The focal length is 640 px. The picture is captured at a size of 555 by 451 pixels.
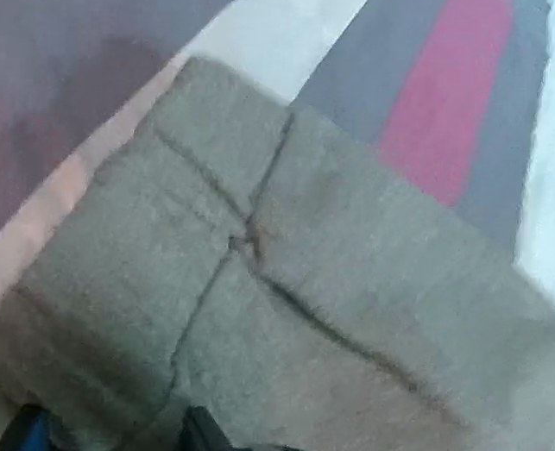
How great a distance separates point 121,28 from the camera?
0.771 ft

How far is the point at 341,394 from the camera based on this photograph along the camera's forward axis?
0.651 ft

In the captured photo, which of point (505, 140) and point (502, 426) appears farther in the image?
point (505, 140)

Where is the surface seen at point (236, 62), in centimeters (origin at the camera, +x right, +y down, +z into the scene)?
(-1.5, -6.7, 25.9)

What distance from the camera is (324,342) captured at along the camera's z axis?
20.1cm

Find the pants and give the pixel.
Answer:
(346, 272)

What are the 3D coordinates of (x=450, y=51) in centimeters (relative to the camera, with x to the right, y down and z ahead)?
(11.4, -10.9, 38.4)

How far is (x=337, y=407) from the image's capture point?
0.195 m

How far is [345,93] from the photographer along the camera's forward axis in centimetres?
29.3

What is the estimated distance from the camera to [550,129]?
1.381ft

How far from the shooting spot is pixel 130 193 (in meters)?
0.174

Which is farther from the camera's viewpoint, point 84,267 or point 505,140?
point 505,140

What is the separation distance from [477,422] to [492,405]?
0.040ft

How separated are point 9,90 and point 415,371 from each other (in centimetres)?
16.8

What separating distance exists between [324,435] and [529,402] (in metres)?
0.112

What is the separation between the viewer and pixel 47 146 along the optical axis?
0.632 feet

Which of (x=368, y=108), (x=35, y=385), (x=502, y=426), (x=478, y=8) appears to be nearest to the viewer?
(x=35, y=385)

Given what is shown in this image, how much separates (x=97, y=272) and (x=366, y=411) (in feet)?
0.327
